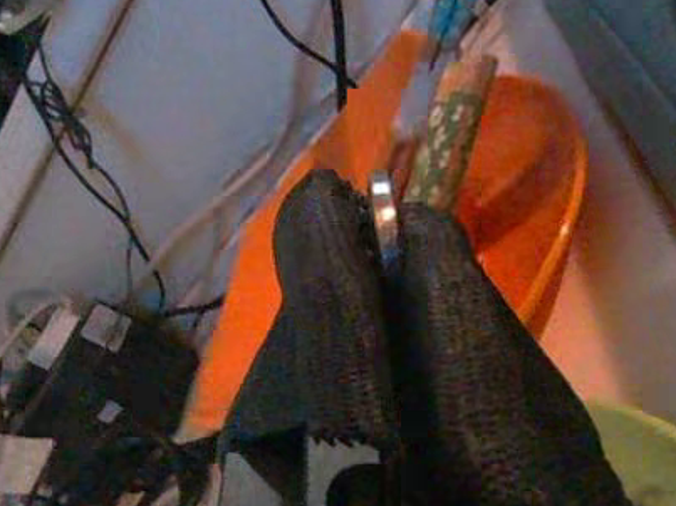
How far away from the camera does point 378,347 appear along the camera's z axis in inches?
2.59

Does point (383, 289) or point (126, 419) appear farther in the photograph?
point (126, 419)

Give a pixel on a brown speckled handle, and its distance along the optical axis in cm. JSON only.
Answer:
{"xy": [448, 136], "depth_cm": 12.0}

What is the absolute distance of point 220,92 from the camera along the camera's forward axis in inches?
17.68

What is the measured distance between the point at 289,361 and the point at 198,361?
532mm

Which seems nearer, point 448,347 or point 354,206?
point 448,347

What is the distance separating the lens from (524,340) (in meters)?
0.070

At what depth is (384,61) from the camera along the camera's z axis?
329 millimetres

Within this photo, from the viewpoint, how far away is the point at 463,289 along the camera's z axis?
7.3cm

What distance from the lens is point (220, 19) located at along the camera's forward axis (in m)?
0.416

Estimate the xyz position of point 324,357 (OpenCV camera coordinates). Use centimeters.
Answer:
(-0.1, 1.0, 6.4)

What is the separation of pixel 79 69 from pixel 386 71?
9.73 inches

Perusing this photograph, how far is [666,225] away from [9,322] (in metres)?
0.623

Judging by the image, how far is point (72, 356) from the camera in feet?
1.739

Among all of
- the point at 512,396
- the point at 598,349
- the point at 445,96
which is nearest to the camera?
the point at 512,396

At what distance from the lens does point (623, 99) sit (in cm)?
25.1

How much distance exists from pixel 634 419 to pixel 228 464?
4.67 inches

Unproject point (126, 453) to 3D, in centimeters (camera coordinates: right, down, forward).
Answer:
(-15.3, 14.4, 49.5)
